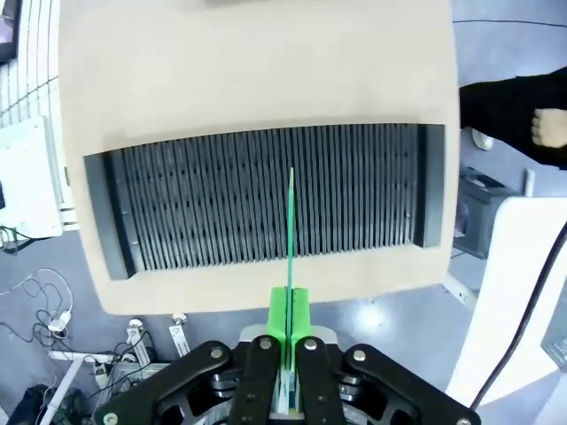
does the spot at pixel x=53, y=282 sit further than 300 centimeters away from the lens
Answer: No.
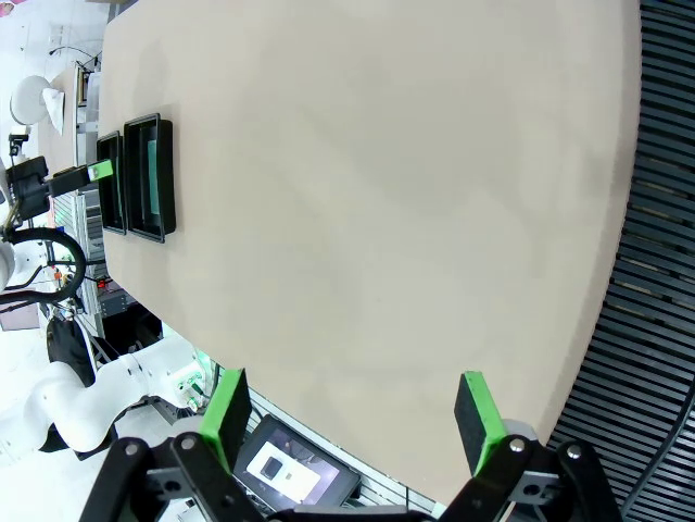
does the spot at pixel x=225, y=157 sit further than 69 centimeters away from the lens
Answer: No.
